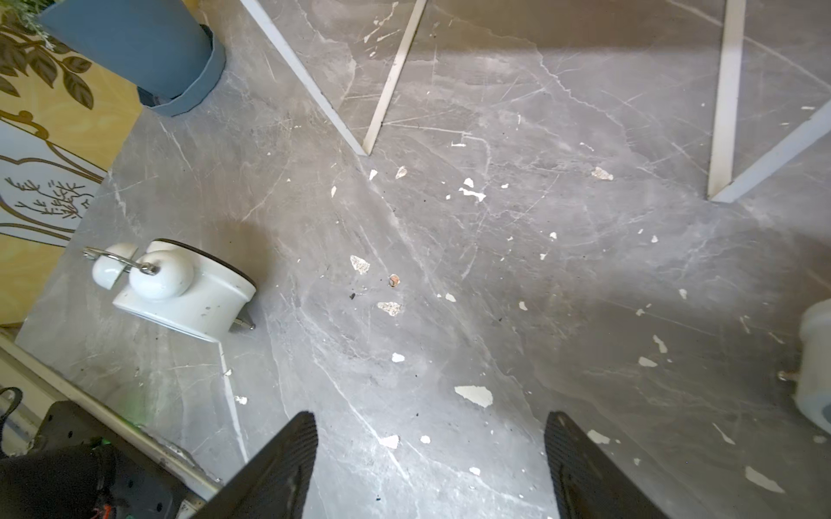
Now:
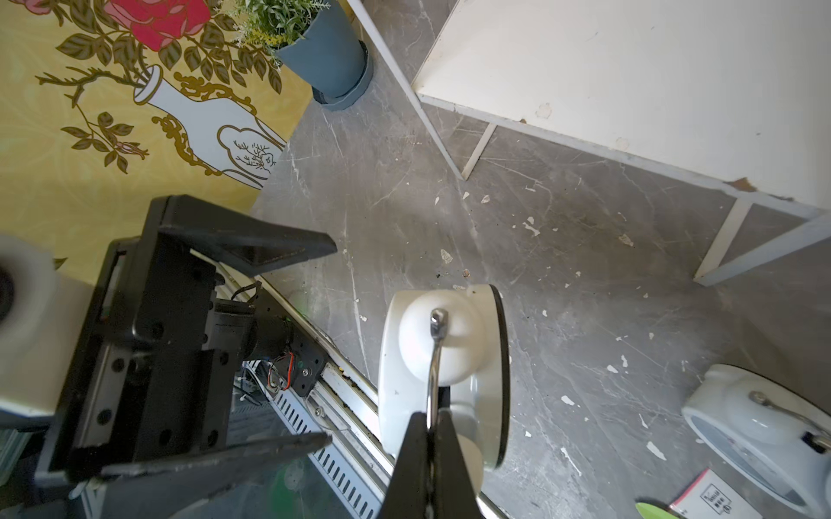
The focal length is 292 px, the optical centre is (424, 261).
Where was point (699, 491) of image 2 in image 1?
out of view
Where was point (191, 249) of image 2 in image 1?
moved
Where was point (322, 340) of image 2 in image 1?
[172, 461]
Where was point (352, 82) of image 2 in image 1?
[195, 74]
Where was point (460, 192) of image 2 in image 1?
[364, 172]
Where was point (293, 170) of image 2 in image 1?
[117, 205]
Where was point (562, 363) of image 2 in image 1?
[571, 378]
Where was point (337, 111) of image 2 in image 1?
[180, 115]
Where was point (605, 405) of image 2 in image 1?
[658, 426]
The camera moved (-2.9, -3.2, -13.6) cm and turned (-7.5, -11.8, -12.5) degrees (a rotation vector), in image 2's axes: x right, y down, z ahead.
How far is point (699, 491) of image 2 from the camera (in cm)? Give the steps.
Match in image 1: out of view, so can't triangulate
Depth ≈ 25.2 cm
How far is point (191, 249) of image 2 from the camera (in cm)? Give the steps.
Match in image 1: it moved, so can't triangulate
Depth ≈ 14.7 cm
